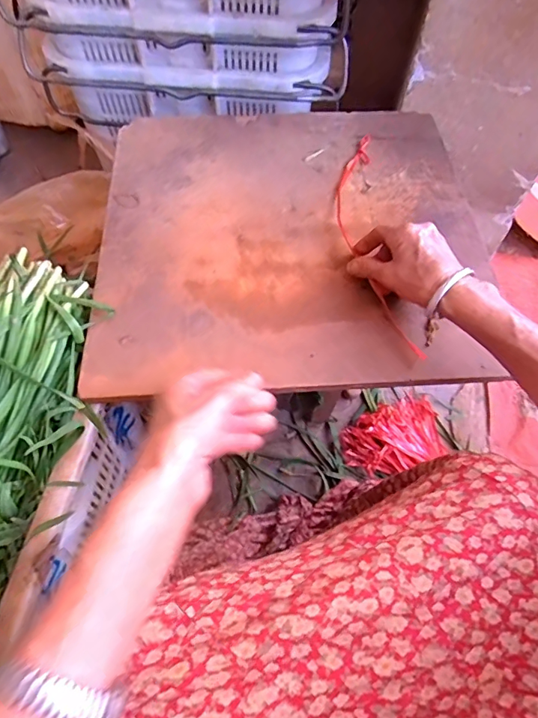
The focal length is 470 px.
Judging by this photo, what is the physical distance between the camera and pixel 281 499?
76.0 centimetres

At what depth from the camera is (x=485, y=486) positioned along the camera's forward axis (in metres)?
0.34

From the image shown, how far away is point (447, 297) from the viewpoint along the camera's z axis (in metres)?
0.40

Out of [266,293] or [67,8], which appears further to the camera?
[67,8]

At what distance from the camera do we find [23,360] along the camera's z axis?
1.438 ft

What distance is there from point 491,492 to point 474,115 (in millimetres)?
781

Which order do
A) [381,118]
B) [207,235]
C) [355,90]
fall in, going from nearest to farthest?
1. [207,235]
2. [381,118]
3. [355,90]

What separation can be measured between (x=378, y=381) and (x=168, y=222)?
314 mm

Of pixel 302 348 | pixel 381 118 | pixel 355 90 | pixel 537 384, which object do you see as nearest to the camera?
pixel 537 384

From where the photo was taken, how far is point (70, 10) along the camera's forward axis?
72.2cm

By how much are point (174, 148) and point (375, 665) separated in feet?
2.04

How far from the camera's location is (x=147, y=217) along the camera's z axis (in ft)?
1.86

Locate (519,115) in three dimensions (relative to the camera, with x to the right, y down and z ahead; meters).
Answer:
(0.453, -0.441, 0.846)

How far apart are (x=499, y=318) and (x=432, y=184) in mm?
312

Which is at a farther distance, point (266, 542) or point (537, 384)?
point (266, 542)

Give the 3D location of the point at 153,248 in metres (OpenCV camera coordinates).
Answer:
(-0.132, -0.126, 0.535)

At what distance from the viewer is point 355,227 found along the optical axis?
56.4 centimetres

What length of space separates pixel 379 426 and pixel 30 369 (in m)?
0.55

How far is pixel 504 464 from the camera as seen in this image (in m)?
0.35

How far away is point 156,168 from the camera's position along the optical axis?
61.7 cm

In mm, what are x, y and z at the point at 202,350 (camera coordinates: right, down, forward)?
(-66, -9, 469)

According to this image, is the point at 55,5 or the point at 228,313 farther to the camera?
the point at 55,5

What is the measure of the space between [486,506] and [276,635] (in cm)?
16.7
